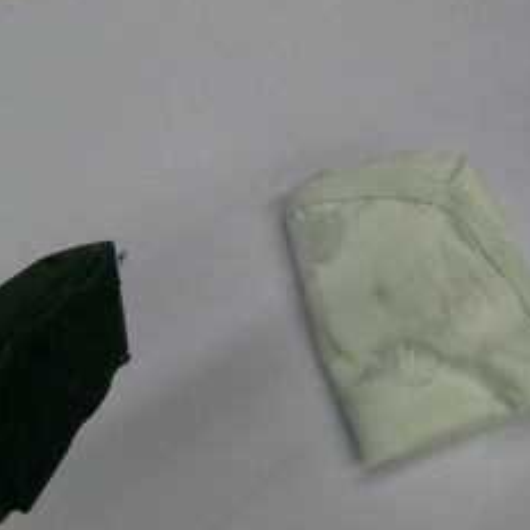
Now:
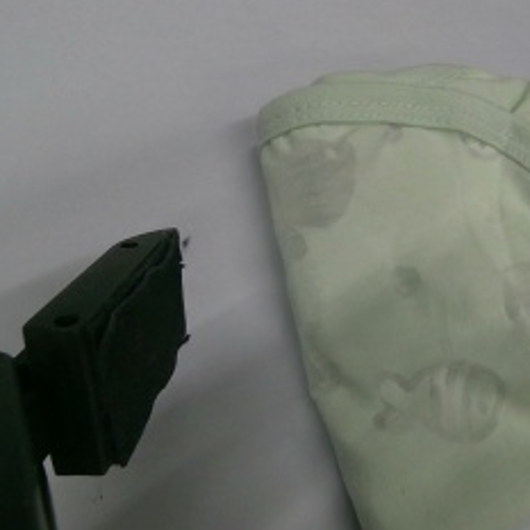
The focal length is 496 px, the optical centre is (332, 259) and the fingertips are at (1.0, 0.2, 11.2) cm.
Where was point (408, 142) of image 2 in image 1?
[378, 207]
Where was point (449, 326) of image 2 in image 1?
[405, 319]
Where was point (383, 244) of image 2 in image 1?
[364, 271]
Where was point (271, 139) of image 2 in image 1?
[293, 213]
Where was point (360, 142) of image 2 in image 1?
[347, 210]
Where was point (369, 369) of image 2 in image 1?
[357, 346]
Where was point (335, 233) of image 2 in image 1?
[334, 266]
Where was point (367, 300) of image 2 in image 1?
[355, 306]
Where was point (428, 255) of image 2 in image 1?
[393, 277]
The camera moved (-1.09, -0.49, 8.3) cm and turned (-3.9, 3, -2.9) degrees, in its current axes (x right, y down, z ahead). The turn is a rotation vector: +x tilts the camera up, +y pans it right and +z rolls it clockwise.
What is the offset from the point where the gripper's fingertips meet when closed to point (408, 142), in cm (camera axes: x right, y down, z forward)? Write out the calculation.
In image 1: (378, 207)
Lens distortion: small
Without the rotation = (378, 207) rotated by (3.9, -3, 2.9) degrees = (356, 175)
Shift in x = 356 − 408 = -52 px
Pixels from centre = 356 − 332 = 24 px
Depth = (focal length × move right − pixels from centre × move ahead) ÷ shift = (496 × (-1.09) − 24 × 8.3) ÷ (-52) = (-540.64 − 199.2) ÷ (-52) = -739.84 ÷ (-52) = 14.2 cm
Right of the camera = (x − centre x) × depth ÷ focal length = (408 − 332) × 14.2 ÷ 496 = 2.2 cm
Down from the camera = (y − centre y) × depth ÷ focal length = (142 − 259) × 14.2 ÷ 496 = -3.3 cm
From the fingertips = (right, down, depth) − fingertips = (2.2, -3.3, 14.2) − (1.0, 0.2, 11.2) = (1.2, -3.5, 3.0) cm
Between the fingers? no
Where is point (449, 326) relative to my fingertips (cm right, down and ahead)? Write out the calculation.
In image 1: (405, 319)
Lens distortion: small
Without the rotation = (405, 319) rotated by (3.9, -3, 2.9) degrees = (376, 288)
Shift in x = 376 − 449 = -73 px
Pixels from centre = 376 − 332 = 44 px
Depth = (focal length × move right − pixels from centre × move ahead) ÷ shift = (496 × (-1.09) − 44 × 8.3) ÷ (-73) = (-540.64 − 365.2) ÷ (-73) = -905.84 ÷ (-73) = 12.4 cm
Right of the camera = (x − centre x) × depth ÷ focal length = (449 − 332) × 12.4 ÷ 496 = 2.9 cm
Down from the camera = (y − centre y) × depth ÷ focal length = (326 − 259) × 12.4 ÷ 496 = 1.7 cm
From the fingertips = (right, down, depth) − fingertips = (2.9, 1.7, 12.4) − (1.0, 0.2, 11.2) = (1.9, 1.5, 1.2) cm
Between the fingers? maybe
